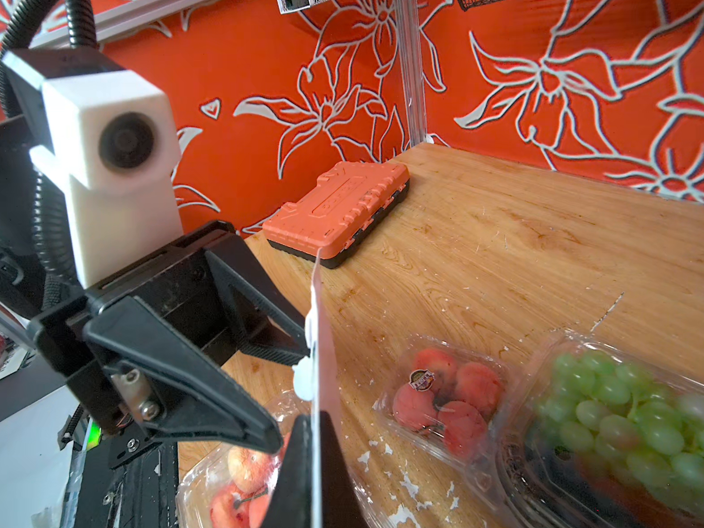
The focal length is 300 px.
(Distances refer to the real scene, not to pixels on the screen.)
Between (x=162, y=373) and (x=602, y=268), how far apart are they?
479 mm

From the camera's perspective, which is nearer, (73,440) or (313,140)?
(73,440)

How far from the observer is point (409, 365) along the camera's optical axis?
1.076 ft

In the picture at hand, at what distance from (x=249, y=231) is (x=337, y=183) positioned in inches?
10.23

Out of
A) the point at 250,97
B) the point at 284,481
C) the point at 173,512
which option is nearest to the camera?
the point at 284,481

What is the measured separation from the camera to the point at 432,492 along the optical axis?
10.74 inches

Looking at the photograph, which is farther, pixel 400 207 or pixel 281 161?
pixel 281 161

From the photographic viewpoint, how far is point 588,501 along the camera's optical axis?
0.683 feet

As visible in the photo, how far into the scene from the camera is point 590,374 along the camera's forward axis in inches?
9.74

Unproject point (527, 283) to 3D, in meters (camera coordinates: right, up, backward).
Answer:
(0.217, -0.022, -0.414)

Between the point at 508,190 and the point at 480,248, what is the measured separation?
0.535 feet

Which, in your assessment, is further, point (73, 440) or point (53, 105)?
point (73, 440)

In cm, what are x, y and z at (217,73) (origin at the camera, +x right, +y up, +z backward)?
(-27.2, 35.8, -56.7)

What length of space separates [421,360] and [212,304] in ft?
0.751

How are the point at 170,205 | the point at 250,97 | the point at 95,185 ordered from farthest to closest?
1. the point at 250,97
2. the point at 170,205
3. the point at 95,185

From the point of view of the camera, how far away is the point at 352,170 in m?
0.666

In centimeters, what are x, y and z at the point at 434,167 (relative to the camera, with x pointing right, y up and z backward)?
(18.1, 20.6, -71.2)

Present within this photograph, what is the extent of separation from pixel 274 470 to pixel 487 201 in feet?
1.682

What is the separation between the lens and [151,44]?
49.4 cm

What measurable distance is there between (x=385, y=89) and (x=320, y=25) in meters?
0.218

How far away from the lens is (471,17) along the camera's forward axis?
606 millimetres

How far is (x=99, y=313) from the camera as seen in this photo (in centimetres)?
11.2

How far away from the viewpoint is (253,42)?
0.579 m
